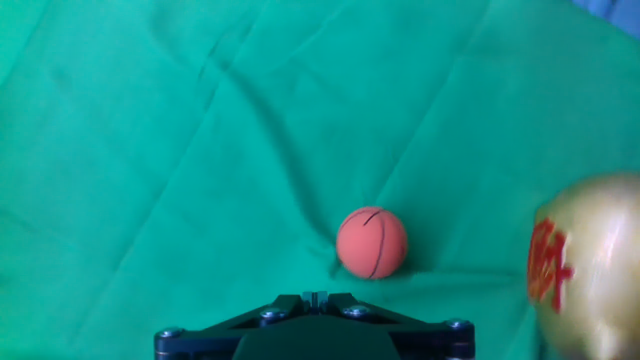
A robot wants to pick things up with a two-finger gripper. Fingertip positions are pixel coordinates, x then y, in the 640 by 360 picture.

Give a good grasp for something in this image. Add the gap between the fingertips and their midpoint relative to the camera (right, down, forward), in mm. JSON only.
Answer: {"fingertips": [[332, 266], [409, 214]], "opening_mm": 82, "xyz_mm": [42, 57, 396]}

